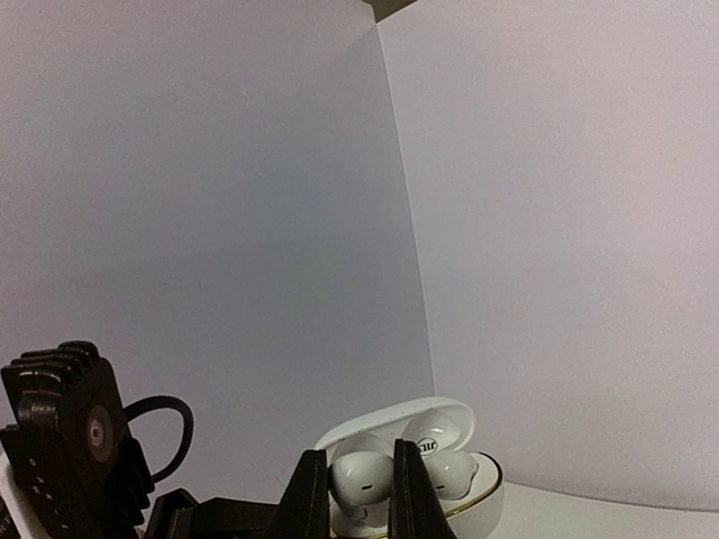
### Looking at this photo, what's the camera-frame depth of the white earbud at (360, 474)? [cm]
8.9 centimetres

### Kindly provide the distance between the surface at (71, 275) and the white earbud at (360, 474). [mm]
375 millimetres

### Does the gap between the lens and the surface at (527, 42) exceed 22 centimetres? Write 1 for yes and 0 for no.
1

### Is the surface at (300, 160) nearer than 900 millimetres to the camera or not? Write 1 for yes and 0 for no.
1

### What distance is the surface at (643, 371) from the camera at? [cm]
43.2 centimetres

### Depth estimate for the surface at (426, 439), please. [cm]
11.0 centimetres

